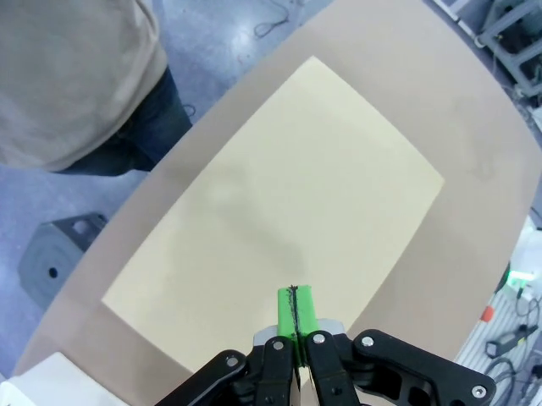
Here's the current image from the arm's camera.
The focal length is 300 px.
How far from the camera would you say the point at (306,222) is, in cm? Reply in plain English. Maybe 29.8 cm.
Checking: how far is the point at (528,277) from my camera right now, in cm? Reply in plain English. Maybe 56.3 cm.
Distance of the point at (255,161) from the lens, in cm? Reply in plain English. Maybe 28.9 cm.
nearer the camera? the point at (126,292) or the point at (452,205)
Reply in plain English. I'd say the point at (126,292).
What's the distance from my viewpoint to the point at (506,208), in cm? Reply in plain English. I'd estimate 50.2 cm.
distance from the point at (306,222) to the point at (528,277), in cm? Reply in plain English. Straight line: 66.3 cm.
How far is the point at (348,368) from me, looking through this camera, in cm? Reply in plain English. Its depth is about 9.8 cm.
